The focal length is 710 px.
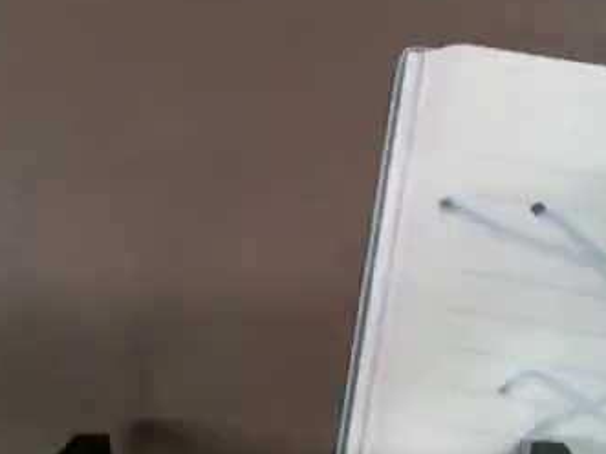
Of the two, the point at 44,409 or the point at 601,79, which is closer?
the point at 601,79

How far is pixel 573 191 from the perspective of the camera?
141 millimetres

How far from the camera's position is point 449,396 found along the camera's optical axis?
0.146 m

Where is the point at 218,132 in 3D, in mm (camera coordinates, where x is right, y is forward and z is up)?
(-18, 157, 21)

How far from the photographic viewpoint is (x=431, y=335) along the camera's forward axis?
14.7cm

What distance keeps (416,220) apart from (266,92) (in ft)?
0.140

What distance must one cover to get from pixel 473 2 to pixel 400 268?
0.191 feet

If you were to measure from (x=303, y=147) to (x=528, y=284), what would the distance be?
0.182ft

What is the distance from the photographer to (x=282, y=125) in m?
0.154

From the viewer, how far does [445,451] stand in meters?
0.146

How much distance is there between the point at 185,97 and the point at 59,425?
78mm

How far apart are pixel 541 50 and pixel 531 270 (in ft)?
0.151

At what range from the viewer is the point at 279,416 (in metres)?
0.155

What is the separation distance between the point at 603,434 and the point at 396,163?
2.75 inches

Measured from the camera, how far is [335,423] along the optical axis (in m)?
0.152

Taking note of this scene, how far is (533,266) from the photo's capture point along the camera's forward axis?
0.142 m

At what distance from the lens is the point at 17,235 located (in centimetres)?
16.4

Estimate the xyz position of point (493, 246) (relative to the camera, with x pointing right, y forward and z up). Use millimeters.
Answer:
(39, 144, -4)

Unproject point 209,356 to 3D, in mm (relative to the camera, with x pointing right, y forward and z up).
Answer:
(-20, 157, -28)
